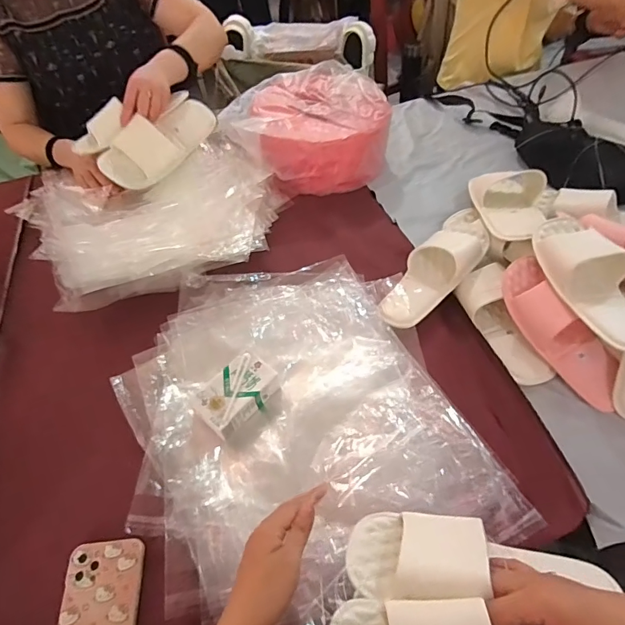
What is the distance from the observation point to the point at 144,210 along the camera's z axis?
72.9cm

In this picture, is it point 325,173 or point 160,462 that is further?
point 325,173

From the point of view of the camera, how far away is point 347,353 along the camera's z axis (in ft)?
2.00

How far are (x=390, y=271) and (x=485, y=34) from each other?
78.9cm

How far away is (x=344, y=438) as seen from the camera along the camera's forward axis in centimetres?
52.6

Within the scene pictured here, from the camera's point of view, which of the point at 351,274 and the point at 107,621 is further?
the point at 351,274

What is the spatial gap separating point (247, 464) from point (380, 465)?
165mm

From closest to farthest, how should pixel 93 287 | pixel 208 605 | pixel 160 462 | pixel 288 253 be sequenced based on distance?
pixel 208 605, pixel 160 462, pixel 93 287, pixel 288 253

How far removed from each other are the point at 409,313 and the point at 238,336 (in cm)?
25.6

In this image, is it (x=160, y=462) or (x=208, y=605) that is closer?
(x=208, y=605)

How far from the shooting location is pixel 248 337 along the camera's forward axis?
2.083 ft

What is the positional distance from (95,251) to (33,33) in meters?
0.58

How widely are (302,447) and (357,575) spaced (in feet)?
0.59

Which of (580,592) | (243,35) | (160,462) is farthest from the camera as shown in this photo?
(243,35)

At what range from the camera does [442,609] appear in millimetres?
314

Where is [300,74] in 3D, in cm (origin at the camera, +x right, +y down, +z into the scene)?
(-2.5, -50.0, 90.0)

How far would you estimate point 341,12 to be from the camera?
227.1 centimetres

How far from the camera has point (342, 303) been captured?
24.04 inches

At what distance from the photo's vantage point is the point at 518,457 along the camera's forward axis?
1.711 ft

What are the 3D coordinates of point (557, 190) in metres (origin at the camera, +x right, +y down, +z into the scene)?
(0.445, -0.221, 0.778)

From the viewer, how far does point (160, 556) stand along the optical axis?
0.47 metres

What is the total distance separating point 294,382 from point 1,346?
0.46 m

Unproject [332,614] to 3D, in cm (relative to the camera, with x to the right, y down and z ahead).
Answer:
(1.6, 23.8, 33.8)
